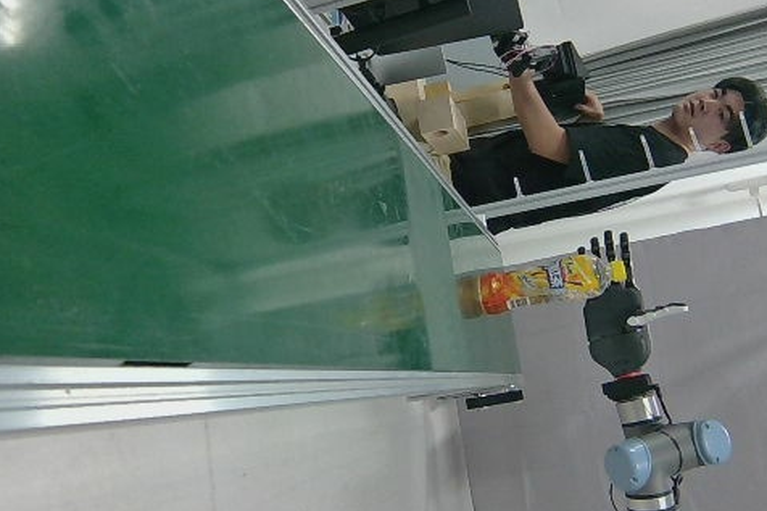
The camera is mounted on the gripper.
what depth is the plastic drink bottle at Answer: It's roughly 121.0 centimetres from the lens.
